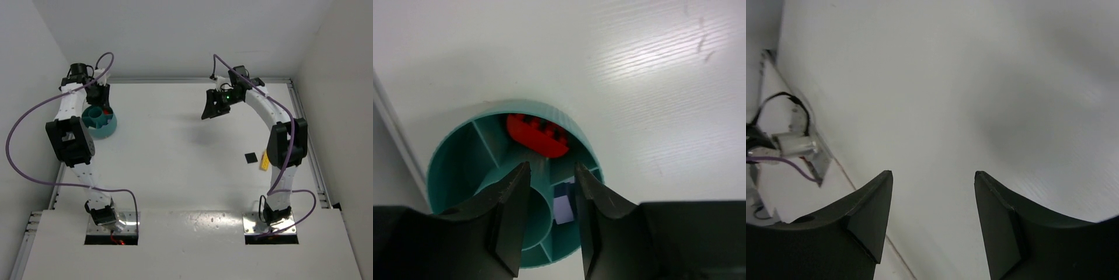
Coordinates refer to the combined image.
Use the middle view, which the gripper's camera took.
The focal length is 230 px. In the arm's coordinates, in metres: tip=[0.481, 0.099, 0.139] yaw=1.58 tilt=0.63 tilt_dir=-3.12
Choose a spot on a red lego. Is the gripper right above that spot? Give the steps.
Red lego: at (537, 134)
Going straight down, the gripper lands at: (554, 143)
Gap right in the picture ~ -0.016 m
Gap up in the picture ~ 0.008 m
Picture right, in the arm's axes = (cos(yaw), sin(yaw)) = (cos(1.58), sin(1.58)) = (-0.009, 1.000)
Picture up, in the arm's axes = (-sin(yaw), cos(yaw)) = (-1.000, -0.009)
Move = gap right * picture right + gap up * picture up = -0.016 * (-0.009, 1.000) + 0.008 * (-1.000, -0.009) = (-0.008, -0.016) m
Goal = tip + move = (0.481, 0.099) + (-0.008, -0.016) = (0.473, 0.083) m
Distance to move = sqrt((-0.008)**2 + (-0.016)**2) = 0.018 m
Lined up (within 0.02 m)? 0.018 < 0.02, so yes
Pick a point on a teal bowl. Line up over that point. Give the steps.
Teal bowl: at (448, 157)
Going straight down, the gripper lands at: (554, 143)
Gap right in the picture ~ -0.098 m
Gap up in the picture ~ -0.011 m
Picture right, in the arm's axes = (cos(yaw), sin(yaw)) = (cos(1.58), sin(1.58)) = (-0.009, 1.000)
Picture up, in the arm's axes = (-sin(yaw), cos(yaw)) = (-1.000, -0.009)
Move = gap right * picture right + gap up * picture up = -0.098 * (-0.009, 1.000) + (-0.011) * (-1.000, -0.009) = (0.012, -0.098) m
Goal = tip + move = (0.481, 0.099) + (0.012, -0.098) = (0.493, 0.001) m
Distance to move = sqrt(0.012**2 + (-0.098)**2) = 0.099 m
Lined up already (within 0.02 m)? 0.099 >= 0.02, so no
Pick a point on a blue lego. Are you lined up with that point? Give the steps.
Blue lego: at (564, 208)
Going straight down, the gripper lands at: (554, 143)
Gap right in the picture ~ 0.008 m
Gap up in the picture ~ -0.070 m
Picture right, in the arm's axes = (cos(yaw), sin(yaw)) = (cos(1.58), sin(1.58)) = (-0.009, 1.000)
Picture up, in the arm's axes = (-sin(yaw), cos(yaw)) = (-1.000, -0.009)
Move = gap right * picture right + gap up * picture up = 0.008 * (-0.009, 1.000) + (-0.070) * (-1.000, -0.009) = (0.070, 0.009) m
Goal = tip + move = (0.481, 0.099) + (0.070, 0.009) = (0.551, 0.108) m
Distance to move = sqrt(0.070**2 + 0.009**2) = 0.071 m
Lined up (within 0.02 m)? 0.071 >= 0.02, so no
